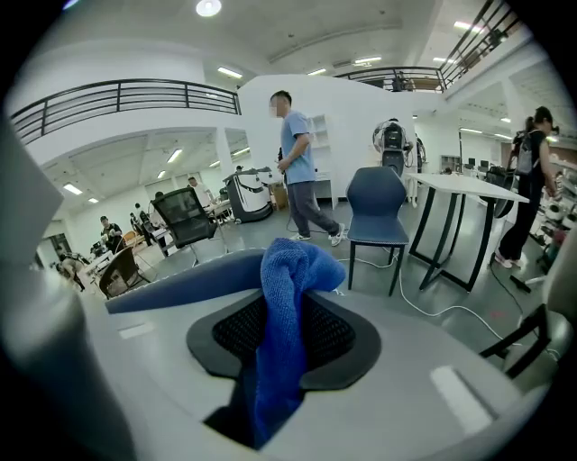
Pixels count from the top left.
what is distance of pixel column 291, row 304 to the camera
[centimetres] 8.0 centimetres
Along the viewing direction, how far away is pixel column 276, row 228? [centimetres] 227.5 centimetres
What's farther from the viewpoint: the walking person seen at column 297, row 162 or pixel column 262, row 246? Pixel column 262, row 246
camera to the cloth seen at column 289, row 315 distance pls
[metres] 0.078 metres
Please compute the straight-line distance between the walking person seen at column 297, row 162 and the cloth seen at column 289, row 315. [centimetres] 127.8 centimetres
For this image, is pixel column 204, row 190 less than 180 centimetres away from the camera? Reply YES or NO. NO
